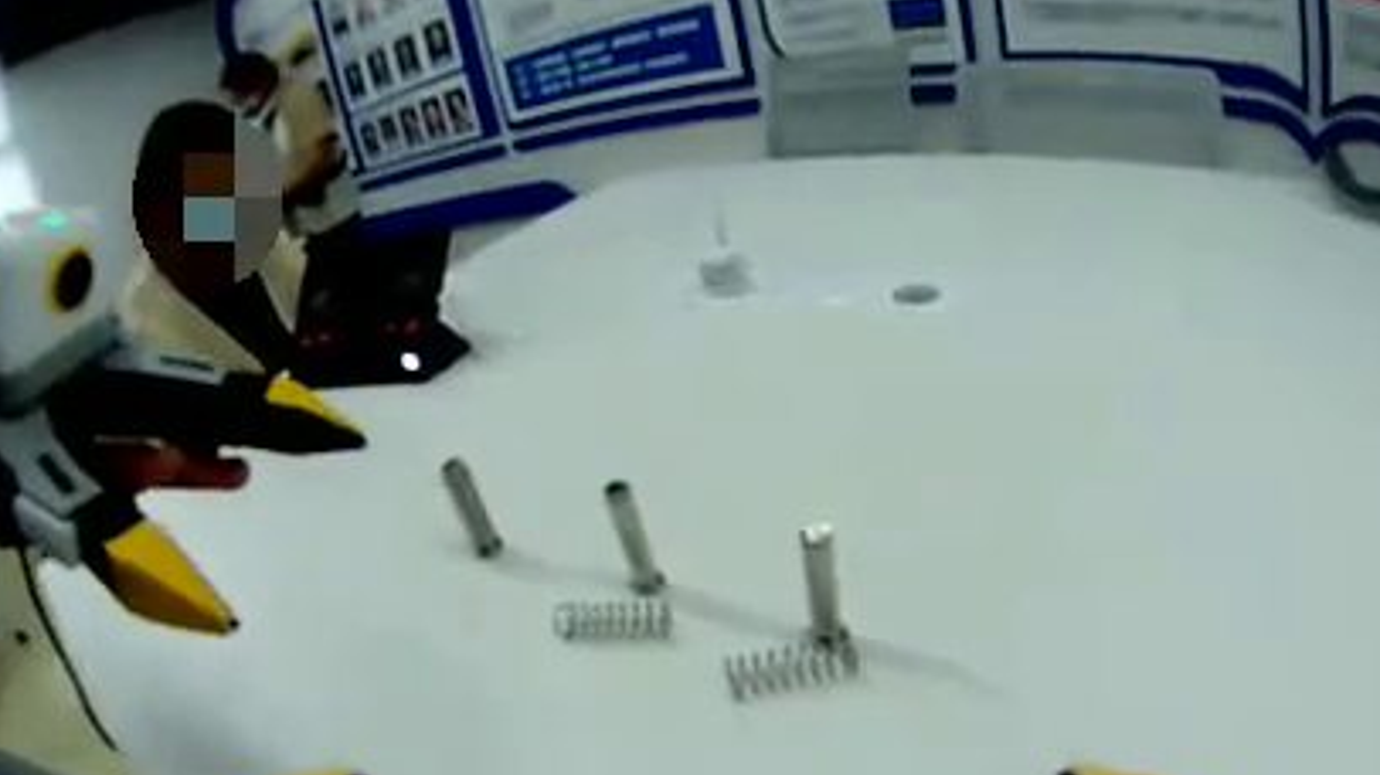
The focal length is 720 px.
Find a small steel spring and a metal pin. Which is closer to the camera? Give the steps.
Small steel spring: pixel (790, 667), depth ~ 27.2 cm
Metal pin: pixel (647, 582), depth ~ 32.4 cm
Comparison: 27.2 < 32.4
Closer to the camera: small steel spring
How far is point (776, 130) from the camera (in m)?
1.962
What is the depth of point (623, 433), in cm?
45.8
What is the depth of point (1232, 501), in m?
0.287
